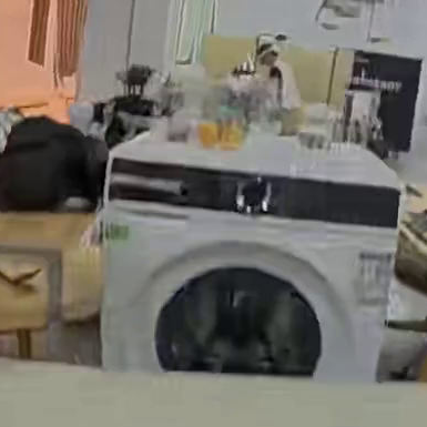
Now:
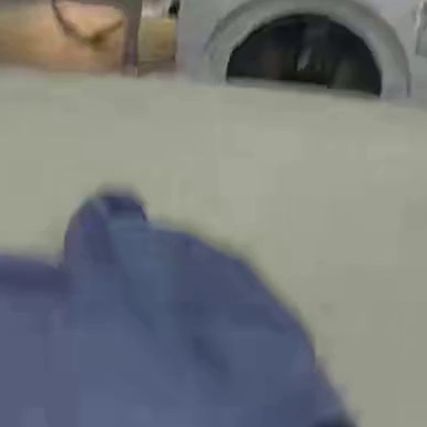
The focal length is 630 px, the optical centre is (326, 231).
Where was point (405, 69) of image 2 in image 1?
[345, 320]
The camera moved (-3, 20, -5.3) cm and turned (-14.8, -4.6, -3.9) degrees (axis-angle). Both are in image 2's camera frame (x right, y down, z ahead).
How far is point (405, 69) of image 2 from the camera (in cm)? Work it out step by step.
In image 1: (345, 320)
Lens distortion: too large to triangulate
Depth by eye ≈ 133.2 cm
